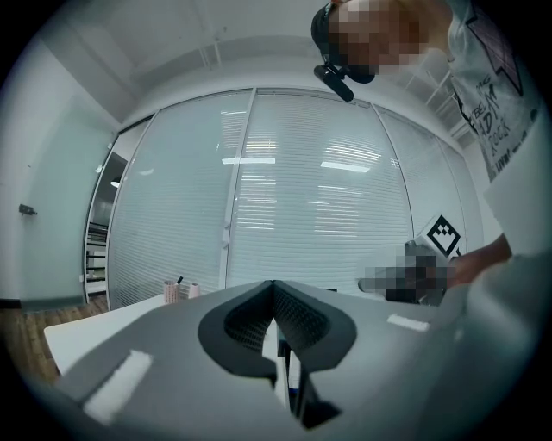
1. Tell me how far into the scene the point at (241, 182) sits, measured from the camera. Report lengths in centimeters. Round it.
68 cm
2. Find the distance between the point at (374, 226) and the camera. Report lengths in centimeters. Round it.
62 cm
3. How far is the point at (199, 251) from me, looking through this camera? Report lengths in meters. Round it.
0.60 m
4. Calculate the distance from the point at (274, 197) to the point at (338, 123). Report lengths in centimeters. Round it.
76 cm
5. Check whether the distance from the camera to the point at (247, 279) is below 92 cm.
Yep
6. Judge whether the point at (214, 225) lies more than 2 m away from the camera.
Nope
